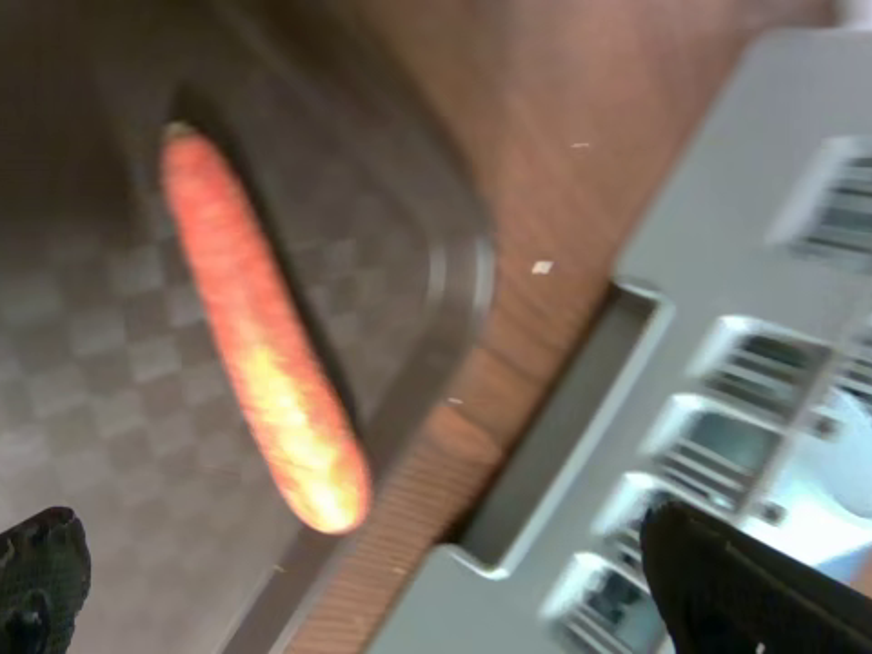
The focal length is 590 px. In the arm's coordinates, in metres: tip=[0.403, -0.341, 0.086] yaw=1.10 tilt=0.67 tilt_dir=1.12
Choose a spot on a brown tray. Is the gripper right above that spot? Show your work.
Brown tray: at (2, 389)
Going straight down, the gripper lands at: (149, 339)
Error right in the image ≈ -0.037 m
Error up in the image ≈ -0.003 m
Image right, in the arm's axes = (cos(yaw), sin(yaw)) = (cos(1.10), sin(1.10)) = (0.454, 0.891)
Image up, in the arm's axes = (-sin(yaw), cos(yaw)) = (-0.891, 0.454)
Move = error right × image right + error up × image up = -0.037 × (0.454, 0.891) + (-0.003) × (-0.891, 0.454) = (-0.014, -0.034) m
Target = tip + move = (0.403, -0.341) + (-0.014, -0.034) = (0.389, -0.375) m
Length of the move = √((-0.014)² + (-0.034)²) = 0.037 m
Lined up (within 0.02 m)? 0.037 ≥ 0.02, so no
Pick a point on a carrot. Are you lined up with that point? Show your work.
Carrot: at (286, 393)
Going straight down, the gripper lands at: (149, 339)
Error right in the image ≈ 0.030 m
Error up in the image ≈ -0.019 m
Image right, in the arm's axes = (cos(yaw), sin(yaw)) = (cos(1.10), sin(1.10)) = (0.454, 0.891)
Image up, in the arm's axes = (-sin(yaw), cos(yaw)) = (-0.891, 0.454)
Move = error right × image right + error up × image up = 0.030 × (0.454, 0.891) + (-0.019) × (-0.891, 0.454) = (0.031, 0.018) m
Target = tip + move = (0.403, -0.341) + (0.031, 0.018) = (0.434, -0.323) m
Length of the move = √(0.031² + 0.018²) = 0.036 m
Lined up (within 0.02 m)? 0.036 ≥ 0.02, so no
